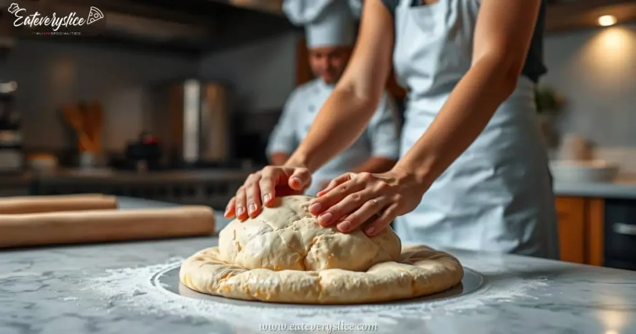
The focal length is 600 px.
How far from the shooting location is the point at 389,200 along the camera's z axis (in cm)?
82

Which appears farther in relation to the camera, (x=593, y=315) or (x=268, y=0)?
(x=268, y=0)

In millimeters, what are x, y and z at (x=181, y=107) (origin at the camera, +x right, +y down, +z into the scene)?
(-984, -428, 4316)

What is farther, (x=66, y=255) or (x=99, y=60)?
(x=99, y=60)

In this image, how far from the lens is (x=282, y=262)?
0.77 m

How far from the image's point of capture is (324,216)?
0.79m

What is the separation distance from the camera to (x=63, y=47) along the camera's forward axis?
4223 mm

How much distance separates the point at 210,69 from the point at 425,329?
462cm

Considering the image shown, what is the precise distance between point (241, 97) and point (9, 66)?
1612mm

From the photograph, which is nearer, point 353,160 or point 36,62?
point 353,160

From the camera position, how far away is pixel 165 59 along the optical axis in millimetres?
4738

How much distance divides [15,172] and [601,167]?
9.87 feet

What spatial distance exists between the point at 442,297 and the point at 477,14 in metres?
0.81

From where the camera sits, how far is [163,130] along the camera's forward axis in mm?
4496

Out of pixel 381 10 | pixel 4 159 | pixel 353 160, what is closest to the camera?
pixel 381 10

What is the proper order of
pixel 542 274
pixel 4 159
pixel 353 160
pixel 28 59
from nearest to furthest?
pixel 542 274 → pixel 353 160 → pixel 4 159 → pixel 28 59

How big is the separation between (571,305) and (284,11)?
2772mm

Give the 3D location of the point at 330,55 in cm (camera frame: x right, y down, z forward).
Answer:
(6, -51, 271)

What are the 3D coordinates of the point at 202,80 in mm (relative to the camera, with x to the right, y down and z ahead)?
(-912, -686, 4730)

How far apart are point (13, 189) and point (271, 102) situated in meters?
1.89

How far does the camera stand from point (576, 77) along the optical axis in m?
2.97

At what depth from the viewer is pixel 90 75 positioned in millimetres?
4340

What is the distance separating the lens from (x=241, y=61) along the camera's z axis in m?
4.67
